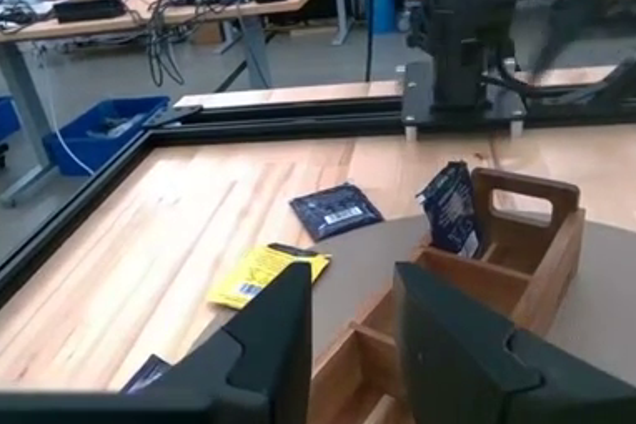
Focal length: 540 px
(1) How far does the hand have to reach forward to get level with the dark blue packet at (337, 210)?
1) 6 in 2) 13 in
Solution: 2)
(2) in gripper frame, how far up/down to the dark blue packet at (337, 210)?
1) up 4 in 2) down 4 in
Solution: 2)
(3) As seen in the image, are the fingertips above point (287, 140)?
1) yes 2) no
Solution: 2)
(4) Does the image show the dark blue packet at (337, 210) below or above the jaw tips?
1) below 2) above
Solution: 2)
